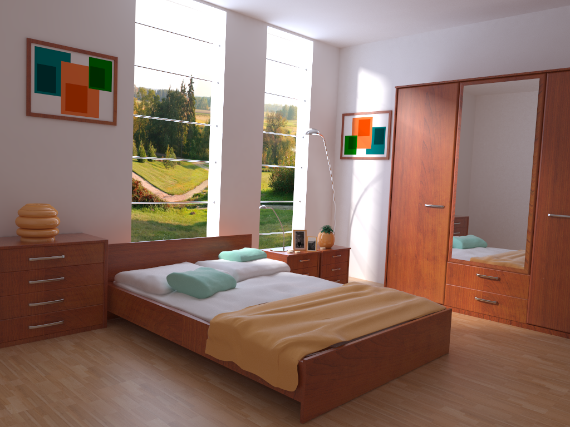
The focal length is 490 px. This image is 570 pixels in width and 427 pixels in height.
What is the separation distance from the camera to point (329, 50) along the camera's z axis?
217 inches

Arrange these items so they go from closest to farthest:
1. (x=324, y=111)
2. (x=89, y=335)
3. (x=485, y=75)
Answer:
(x=89, y=335)
(x=485, y=75)
(x=324, y=111)

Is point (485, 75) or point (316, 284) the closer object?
point (316, 284)

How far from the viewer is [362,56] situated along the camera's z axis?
543cm

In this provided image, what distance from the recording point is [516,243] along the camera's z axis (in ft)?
12.8

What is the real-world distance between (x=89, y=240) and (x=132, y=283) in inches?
16.2

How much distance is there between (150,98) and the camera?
6248mm

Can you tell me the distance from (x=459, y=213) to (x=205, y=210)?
368 centimetres

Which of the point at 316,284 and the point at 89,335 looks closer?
the point at 89,335

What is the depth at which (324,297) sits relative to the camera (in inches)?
126

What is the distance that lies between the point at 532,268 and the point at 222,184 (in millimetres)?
2704

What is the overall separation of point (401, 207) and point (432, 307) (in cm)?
160

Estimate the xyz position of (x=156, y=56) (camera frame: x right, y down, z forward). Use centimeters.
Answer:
(-163, -199, 625)

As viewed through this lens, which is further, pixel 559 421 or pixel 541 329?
pixel 541 329

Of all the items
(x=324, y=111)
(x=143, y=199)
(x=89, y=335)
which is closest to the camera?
(x=89, y=335)

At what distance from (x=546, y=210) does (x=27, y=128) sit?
3792 millimetres

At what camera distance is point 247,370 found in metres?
2.45

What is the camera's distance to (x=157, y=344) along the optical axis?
315 cm

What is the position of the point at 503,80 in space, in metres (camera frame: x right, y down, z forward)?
(1.74, -1.06, 3.94)

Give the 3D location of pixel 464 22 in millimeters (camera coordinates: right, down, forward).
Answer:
(1653, -1761, 4546)

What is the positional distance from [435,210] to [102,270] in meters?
2.79

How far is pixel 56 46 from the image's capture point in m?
3.43

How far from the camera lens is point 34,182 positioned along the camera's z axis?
3.41 metres
